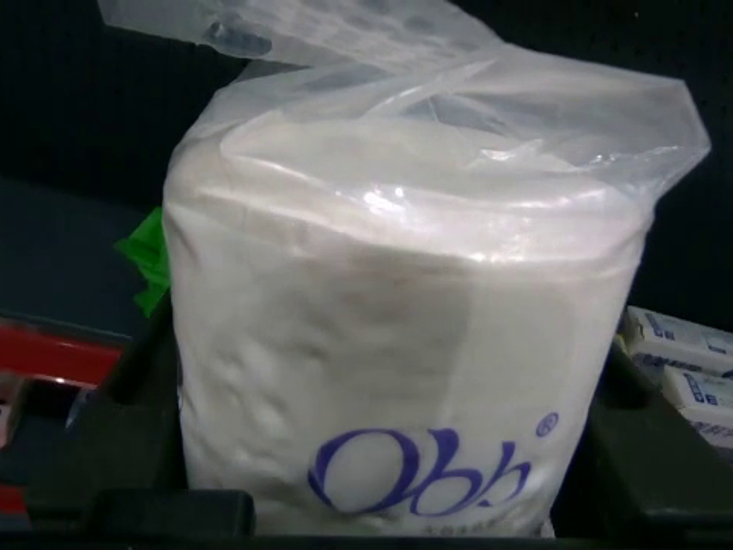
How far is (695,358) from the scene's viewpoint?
47.4 cm

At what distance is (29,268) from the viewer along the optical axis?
0.36 metres

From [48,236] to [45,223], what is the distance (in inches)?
0.54

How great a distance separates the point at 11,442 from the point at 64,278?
42.7 centimetres

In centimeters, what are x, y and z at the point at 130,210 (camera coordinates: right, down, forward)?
(-21.4, -5.9, 43.4)

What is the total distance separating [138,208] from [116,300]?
105mm

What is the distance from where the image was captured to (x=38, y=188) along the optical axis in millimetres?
411

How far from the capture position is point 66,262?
0.38 m

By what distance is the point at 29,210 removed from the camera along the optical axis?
394mm

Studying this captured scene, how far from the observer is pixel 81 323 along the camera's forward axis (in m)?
0.35

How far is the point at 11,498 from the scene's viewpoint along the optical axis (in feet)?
2.02

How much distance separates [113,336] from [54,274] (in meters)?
0.07

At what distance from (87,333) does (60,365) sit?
0.03m

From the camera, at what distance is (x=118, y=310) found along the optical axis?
36.9cm

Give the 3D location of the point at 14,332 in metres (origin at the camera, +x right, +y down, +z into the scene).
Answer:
(-0.254, 0.042, 0.337)

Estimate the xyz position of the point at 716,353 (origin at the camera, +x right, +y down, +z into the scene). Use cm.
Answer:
(31.4, 7.1, 47.9)

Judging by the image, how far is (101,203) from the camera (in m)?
0.42
